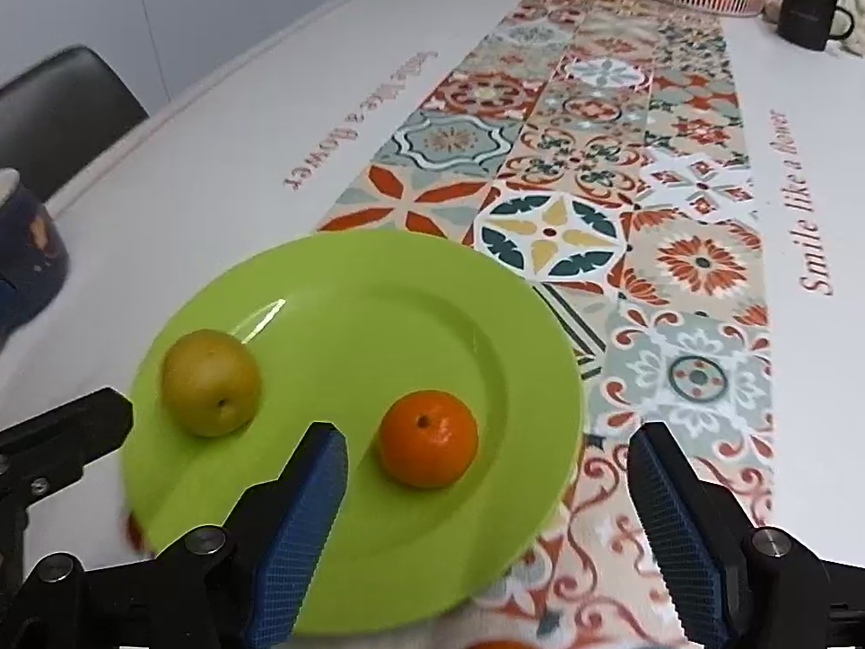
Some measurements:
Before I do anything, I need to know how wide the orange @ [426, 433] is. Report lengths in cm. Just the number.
4.0
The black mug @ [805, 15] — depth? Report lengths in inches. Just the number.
25.0
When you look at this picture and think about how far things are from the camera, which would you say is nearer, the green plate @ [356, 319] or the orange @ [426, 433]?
orange
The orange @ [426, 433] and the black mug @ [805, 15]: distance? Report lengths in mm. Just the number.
783
